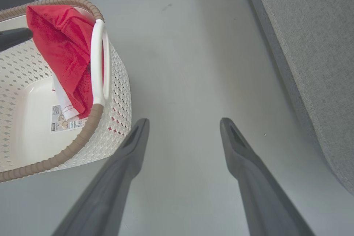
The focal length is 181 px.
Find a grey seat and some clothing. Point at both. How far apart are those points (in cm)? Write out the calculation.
Grey seat: at (351, 64), depth ~ 13.1 cm
Clothing: at (63, 46), depth ~ 22.1 cm
Difference across the image ~ 28.6 cm
Depth difference = 22.1 - 13.1 = 9.0 cm
Distance = sqrt(difference across the image**2 + depth difference**2) = sqrt(28.6**2 + 9.0**2) = 30.0 cm
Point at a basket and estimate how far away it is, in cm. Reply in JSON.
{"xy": [117, 93], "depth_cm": 25.6}
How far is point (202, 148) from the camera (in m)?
0.32
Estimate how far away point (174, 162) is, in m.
0.31
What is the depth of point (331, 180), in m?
0.28
